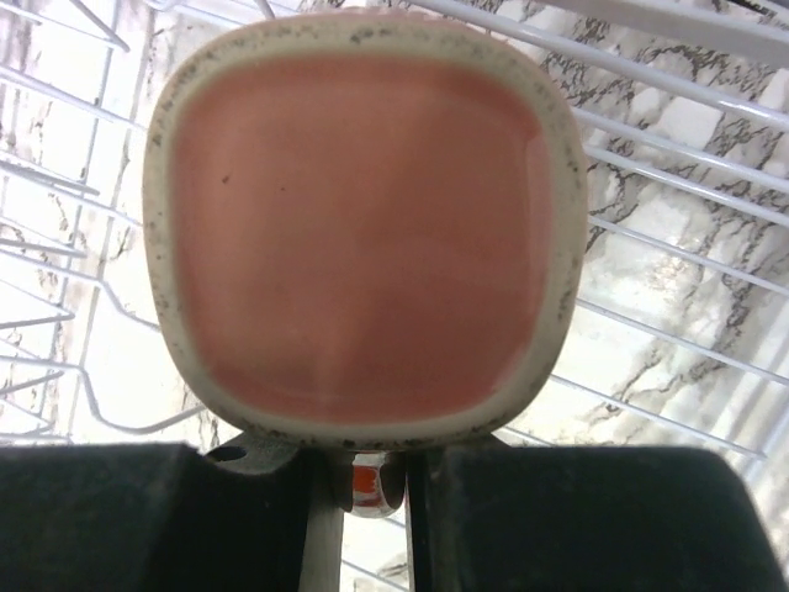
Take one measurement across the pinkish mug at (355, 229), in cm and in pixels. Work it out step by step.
Real size ~ 6.9 cm
Edges: (144, 229), (586, 229)
Apparent size = 586 - 144 = 442 px
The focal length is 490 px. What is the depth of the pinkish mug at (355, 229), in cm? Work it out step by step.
Distance from the camera = focal length * real size / apparent size = 490 * 6.9 / 442 = 7.6 cm
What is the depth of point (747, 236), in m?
0.190
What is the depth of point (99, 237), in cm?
24.2
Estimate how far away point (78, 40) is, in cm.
22.4
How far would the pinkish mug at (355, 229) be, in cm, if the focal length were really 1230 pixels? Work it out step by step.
Distance from the camera = focal length * real size / apparent size = 1230 * 6.9 / 442 = 19.2 cm
